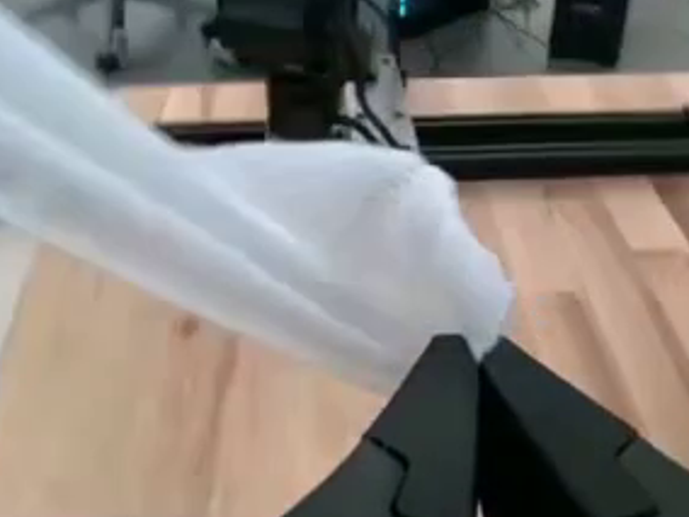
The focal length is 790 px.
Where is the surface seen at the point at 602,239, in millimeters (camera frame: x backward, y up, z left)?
(-538, 14, -181)

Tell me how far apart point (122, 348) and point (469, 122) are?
33.6 cm

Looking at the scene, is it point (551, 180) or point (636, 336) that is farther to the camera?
point (551, 180)

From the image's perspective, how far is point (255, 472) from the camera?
0.392 m

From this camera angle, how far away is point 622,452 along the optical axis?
6.9 cm

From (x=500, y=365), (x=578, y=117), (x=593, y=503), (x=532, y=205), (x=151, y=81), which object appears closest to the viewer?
(x=593, y=503)

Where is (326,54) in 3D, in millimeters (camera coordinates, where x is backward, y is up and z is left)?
(-531, 138, 11)

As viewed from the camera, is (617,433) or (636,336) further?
(636,336)

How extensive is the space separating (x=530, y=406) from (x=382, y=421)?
1.5 cm

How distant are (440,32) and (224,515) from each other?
243.2 cm

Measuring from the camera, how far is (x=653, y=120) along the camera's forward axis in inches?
25.24

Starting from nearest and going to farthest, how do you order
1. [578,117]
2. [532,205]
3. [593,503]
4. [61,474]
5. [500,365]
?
1. [593,503]
2. [500,365]
3. [61,474]
4. [532,205]
5. [578,117]

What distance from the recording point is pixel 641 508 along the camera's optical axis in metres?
0.060

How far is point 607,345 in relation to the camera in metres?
0.454

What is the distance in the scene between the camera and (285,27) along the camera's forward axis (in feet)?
1.671

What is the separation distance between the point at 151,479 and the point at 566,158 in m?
0.385

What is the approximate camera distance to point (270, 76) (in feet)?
1.862

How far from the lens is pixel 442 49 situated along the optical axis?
8.221ft

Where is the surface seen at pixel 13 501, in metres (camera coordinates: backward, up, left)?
(-0.383, -0.115, 0.156)

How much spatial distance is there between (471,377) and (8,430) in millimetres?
386

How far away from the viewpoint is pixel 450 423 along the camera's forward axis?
0.076m

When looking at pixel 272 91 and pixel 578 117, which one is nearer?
pixel 272 91

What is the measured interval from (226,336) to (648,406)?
24.3 cm
